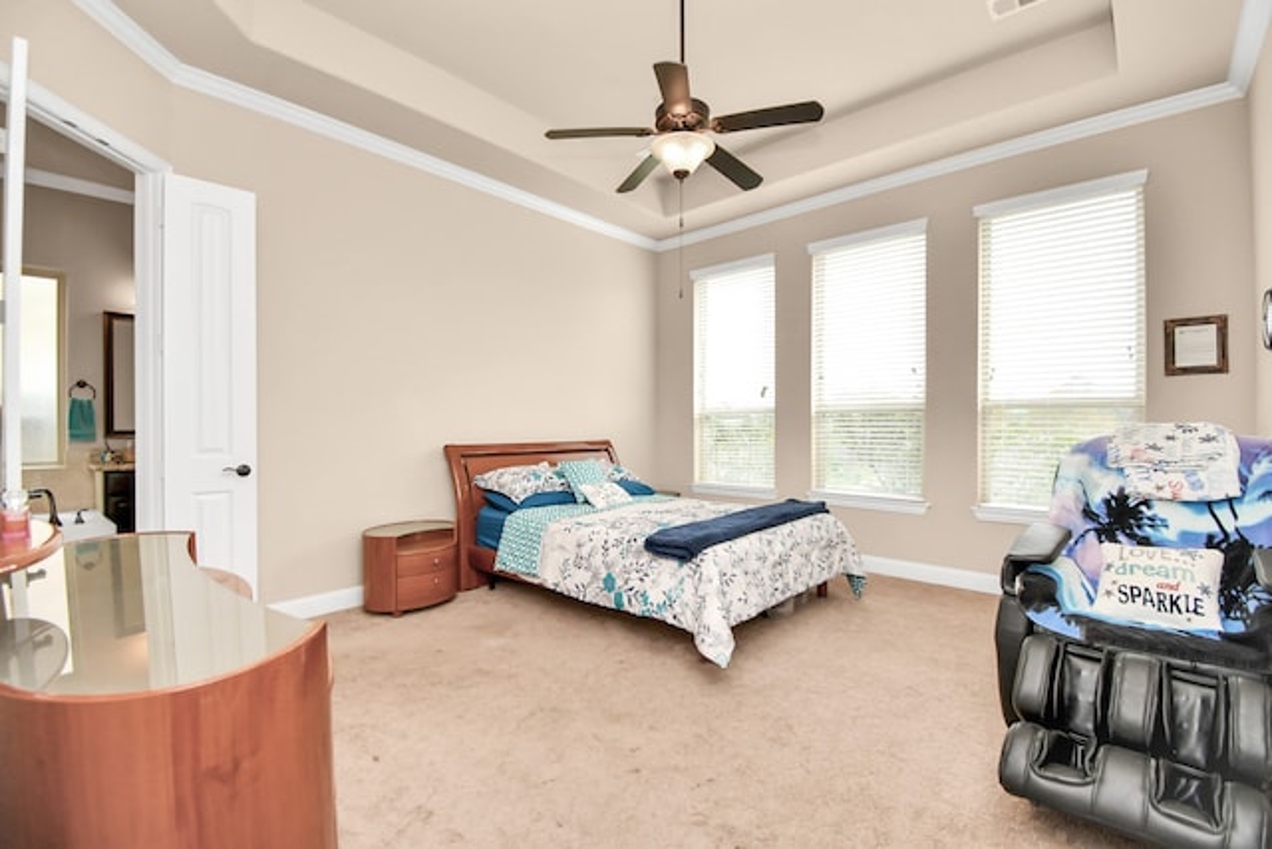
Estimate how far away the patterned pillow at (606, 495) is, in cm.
437.1
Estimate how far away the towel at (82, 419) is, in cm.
429.7
